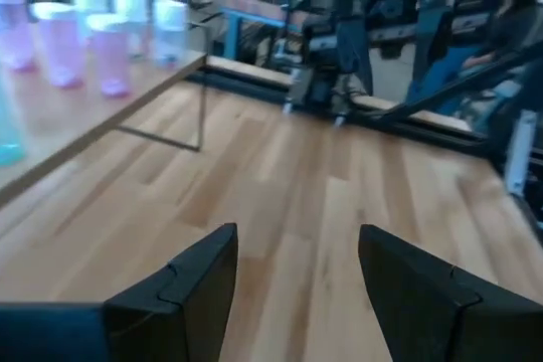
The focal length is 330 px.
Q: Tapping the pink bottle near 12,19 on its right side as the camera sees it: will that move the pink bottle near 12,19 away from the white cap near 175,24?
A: yes
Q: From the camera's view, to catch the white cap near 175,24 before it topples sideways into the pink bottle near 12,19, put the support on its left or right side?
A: left
